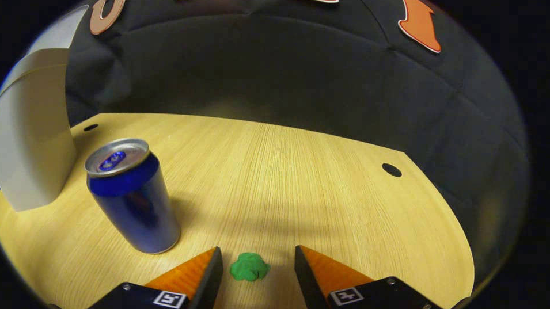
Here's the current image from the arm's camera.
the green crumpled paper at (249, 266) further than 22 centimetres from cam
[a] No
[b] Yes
a
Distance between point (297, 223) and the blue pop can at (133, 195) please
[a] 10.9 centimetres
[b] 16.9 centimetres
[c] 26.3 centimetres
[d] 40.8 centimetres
b
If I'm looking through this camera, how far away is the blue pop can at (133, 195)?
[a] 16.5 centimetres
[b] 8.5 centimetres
b
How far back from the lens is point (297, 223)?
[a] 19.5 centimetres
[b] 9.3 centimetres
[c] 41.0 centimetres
a
